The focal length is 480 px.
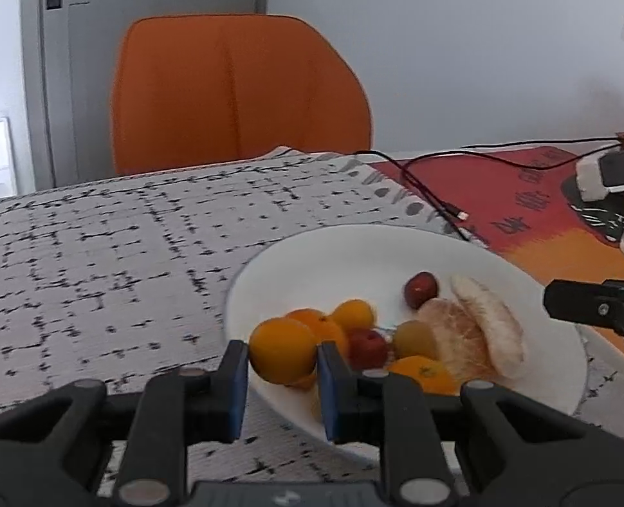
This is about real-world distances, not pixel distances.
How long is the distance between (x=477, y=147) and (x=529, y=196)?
0.181 meters

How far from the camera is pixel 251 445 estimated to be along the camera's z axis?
0.216 meters

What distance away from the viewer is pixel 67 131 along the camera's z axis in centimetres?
144.5

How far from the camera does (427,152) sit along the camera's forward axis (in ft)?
2.092

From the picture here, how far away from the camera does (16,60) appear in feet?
4.080

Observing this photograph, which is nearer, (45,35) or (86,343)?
(86,343)

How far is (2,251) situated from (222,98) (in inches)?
20.12

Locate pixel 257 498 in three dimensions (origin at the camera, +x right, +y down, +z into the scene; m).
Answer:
(-0.007, 0.033, 0.059)

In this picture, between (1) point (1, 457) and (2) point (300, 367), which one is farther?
(2) point (300, 367)

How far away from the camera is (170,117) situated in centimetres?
66.9

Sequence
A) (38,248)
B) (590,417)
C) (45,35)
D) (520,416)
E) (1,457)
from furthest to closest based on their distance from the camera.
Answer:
(45,35)
(38,248)
(590,417)
(520,416)
(1,457)

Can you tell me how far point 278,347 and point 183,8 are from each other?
5.372ft

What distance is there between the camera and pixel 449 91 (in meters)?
1.015

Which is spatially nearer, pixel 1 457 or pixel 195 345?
pixel 1 457

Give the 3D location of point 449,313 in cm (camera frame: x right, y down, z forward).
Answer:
(8.4, 3.7, 28.3)

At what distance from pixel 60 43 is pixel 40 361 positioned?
145.1 cm

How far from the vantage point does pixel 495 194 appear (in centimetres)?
54.5

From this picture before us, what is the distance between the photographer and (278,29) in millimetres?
794

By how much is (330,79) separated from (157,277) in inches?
24.24

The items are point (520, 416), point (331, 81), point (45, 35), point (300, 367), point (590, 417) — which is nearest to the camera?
point (520, 416)

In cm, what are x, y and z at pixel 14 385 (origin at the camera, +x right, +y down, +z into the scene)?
(-16.0, 7.3, 21.7)

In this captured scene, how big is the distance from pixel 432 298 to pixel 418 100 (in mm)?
921

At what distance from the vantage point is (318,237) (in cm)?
32.2
